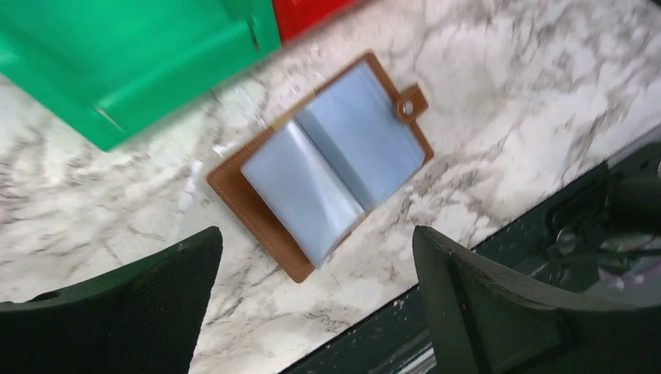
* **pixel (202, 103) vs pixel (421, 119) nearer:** Pixel (202, 103).
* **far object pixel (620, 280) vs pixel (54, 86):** Pixel (620, 280).
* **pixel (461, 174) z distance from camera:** 12.2 inches.
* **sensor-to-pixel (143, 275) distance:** 3.5 inches.
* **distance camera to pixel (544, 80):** 13.1 inches.
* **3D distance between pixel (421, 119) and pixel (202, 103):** 6.8 inches.
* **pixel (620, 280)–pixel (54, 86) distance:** 21.8 inches.
